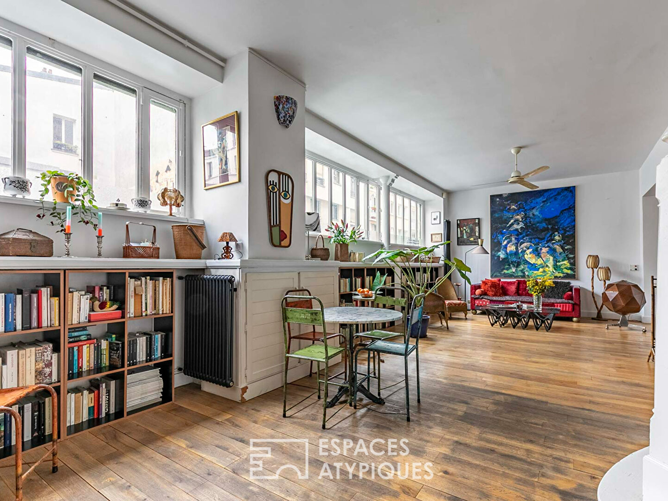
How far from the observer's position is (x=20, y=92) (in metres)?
2.71

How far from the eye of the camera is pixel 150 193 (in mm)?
3474

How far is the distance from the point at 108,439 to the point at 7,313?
1014mm

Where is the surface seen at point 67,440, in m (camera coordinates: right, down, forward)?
(-1.75, 1.25, 2.44)

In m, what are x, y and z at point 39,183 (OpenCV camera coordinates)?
(-2.19, -0.49, 2.77)

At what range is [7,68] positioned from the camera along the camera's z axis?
269 cm

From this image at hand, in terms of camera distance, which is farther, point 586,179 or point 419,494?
point 586,179

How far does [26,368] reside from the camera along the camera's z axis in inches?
90.9

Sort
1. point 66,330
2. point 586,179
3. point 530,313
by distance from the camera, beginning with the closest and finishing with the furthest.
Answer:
point 66,330, point 530,313, point 586,179

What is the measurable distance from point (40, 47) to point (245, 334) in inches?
107

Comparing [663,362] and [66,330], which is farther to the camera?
[66,330]

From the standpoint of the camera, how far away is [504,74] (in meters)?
3.69

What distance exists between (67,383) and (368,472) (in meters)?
2.18

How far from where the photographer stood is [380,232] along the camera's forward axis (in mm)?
7473

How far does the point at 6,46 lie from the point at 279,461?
11.3ft

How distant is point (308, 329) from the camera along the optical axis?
3.81 m

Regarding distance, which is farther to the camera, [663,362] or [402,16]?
[402,16]

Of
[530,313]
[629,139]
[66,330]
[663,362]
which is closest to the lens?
[663,362]

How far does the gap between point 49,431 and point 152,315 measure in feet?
3.07

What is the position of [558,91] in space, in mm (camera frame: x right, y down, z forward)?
(2500, -1772, 4020)

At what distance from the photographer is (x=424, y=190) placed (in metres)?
8.44

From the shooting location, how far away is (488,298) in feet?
25.9

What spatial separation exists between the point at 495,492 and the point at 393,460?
1.85 feet
